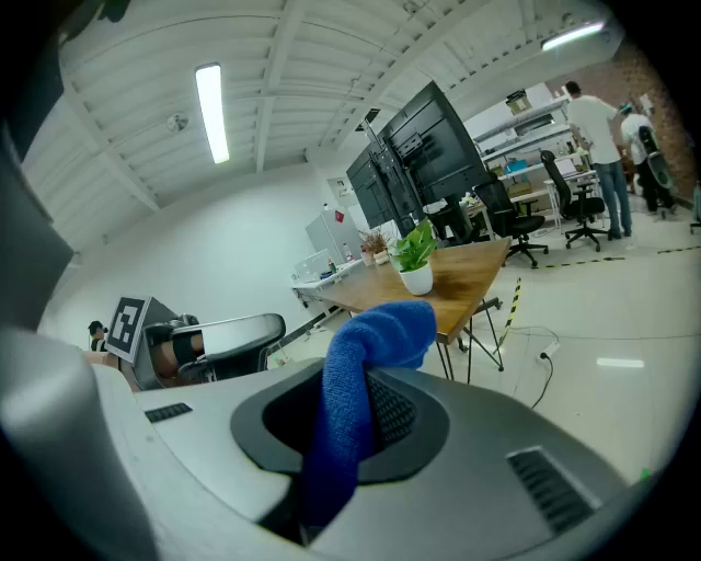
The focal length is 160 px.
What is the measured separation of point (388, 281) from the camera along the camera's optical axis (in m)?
0.738

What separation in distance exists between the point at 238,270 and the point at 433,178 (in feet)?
7.895

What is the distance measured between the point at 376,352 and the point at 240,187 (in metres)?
2.949

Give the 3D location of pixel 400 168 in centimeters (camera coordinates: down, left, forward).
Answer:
(-73.5, -34.2, 93.6)

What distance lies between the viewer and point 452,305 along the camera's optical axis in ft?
1.164

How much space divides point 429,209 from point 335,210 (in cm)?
125.1

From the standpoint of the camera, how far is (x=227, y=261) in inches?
77.29

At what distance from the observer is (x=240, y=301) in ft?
6.625

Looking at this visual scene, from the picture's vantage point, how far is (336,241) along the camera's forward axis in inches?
85.05

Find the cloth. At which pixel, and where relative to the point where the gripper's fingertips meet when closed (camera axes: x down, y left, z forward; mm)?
[378, 335], offset (-18, -26, -6)

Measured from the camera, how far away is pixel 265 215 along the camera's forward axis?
87.36 inches

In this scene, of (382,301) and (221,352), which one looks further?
(382,301)

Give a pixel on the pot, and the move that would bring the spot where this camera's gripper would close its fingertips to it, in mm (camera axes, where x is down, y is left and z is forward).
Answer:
(416, 281), offset (-50, -205, 349)

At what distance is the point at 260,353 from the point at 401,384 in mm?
141

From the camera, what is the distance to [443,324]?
1.034 feet

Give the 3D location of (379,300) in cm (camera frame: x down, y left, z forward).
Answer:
(7.4, -11.2, 57.8)

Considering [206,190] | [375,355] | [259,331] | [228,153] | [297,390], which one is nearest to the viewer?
[297,390]

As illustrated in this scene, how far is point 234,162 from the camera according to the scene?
1923mm

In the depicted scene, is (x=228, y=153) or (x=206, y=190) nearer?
(x=228, y=153)
